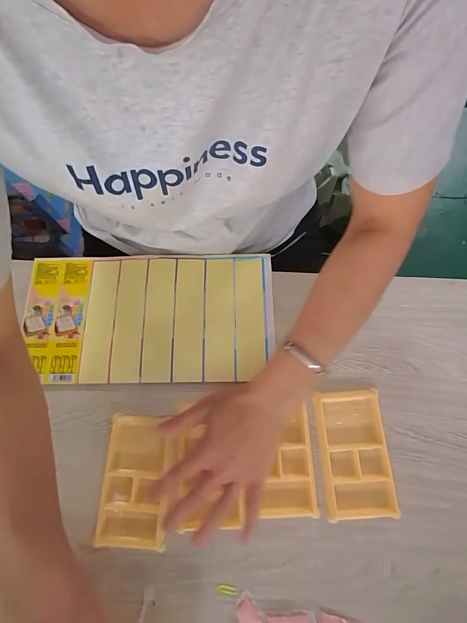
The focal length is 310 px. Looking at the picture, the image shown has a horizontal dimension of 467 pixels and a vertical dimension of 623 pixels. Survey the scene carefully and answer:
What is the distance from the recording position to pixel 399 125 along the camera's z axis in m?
0.214

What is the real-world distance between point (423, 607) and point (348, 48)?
504 mm

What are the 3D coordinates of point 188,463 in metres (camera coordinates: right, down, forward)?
(-0.044, 0.146, 0.296)

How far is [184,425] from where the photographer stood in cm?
31.2

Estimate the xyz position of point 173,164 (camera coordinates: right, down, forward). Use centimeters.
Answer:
(-4.4, -10.6, 22.2)

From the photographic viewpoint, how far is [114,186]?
9.08 inches

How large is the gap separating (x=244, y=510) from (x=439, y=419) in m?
0.252

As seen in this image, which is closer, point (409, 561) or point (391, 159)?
point (391, 159)

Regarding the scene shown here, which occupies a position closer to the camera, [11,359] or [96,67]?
[96,67]

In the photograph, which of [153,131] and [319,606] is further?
[319,606]

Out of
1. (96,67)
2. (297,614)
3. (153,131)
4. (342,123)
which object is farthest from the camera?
(297,614)

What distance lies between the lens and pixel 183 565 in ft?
1.112

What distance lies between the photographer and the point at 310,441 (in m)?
0.368

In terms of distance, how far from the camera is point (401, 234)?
0.289 metres

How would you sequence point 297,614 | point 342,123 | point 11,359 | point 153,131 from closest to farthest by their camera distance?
point 153,131
point 342,123
point 11,359
point 297,614

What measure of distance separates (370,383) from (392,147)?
26.6 centimetres

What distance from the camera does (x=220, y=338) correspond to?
1.307 ft

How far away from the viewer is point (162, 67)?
0.179 meters

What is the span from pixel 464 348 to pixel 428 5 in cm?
36.7

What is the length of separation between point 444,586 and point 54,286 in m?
0.585

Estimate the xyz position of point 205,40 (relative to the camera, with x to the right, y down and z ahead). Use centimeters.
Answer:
(-1.5, -14.7, 16.7)

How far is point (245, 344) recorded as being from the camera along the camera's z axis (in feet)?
1.291

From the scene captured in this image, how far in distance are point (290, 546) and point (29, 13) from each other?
0.473 m
